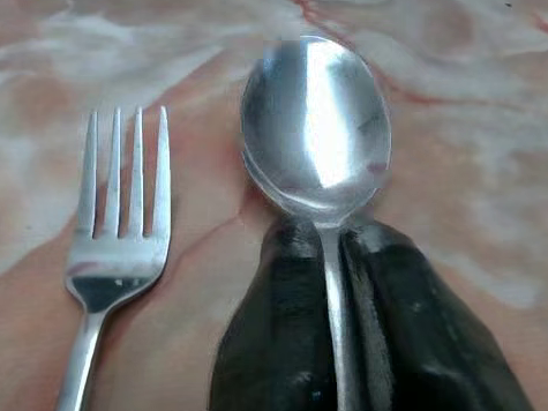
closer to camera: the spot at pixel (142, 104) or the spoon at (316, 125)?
The spoon at (316, 125).
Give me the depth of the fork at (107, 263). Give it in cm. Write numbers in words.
Eleven centimetres.
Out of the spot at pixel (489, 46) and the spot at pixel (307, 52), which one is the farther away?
The spot at pixel (489, 46).
